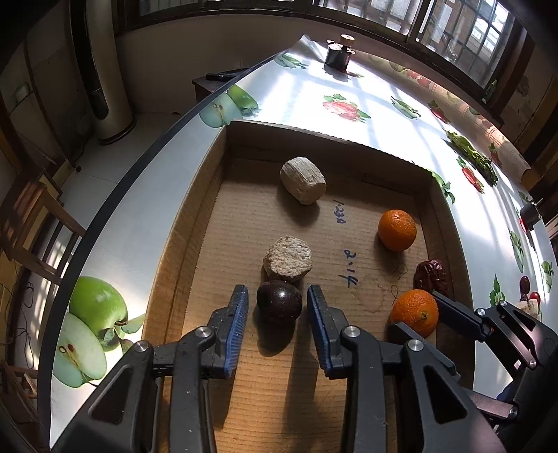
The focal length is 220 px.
[request] The pale cut root chunk at (x=288, y=259) — depth?
[A] 12.5 cm [B] 25.0 cm
[reply] [A] 12.5 cm
[request] Verify: the round dark-purple plum at (x=279, y=302) has smaller depth from the camera than the point at (x=276, y=74).
[A] No [B] Yes
[reply] [B] Yes
[request] Depth to the shallow brown cardboard box at (x=195, y=223), please.
[A] 22.0 cm [B] 12.9 cm
[reply] [B] 12.9 cm
[request] Need depth of the point at (x=402, y=213) from the camera.
[A] 14.6 cm [B] 37.7 cm [C] 60.6 cm [D] 23.4 cm
[reply] [A] 14.6 cm
[request] How far from the camera would you say the point at (x=191, y=359) is?
[A] 2.9 cm [B] 0.7 cm [C] 6.1 cm [D] 1.4 cm
[reply] [C] 6.1 cm
